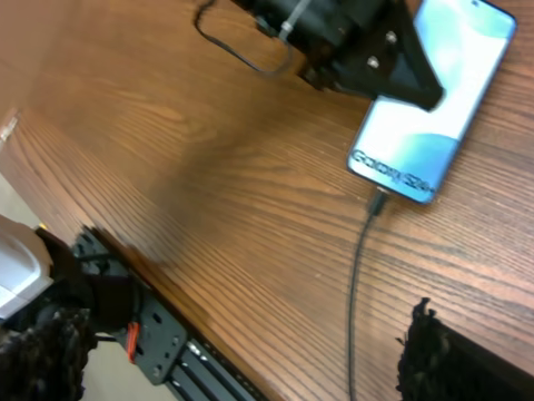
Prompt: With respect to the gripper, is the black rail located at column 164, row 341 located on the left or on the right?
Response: Left

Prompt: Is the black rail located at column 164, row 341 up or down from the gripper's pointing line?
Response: Down

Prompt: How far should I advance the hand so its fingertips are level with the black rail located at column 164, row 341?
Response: 8.5 inches

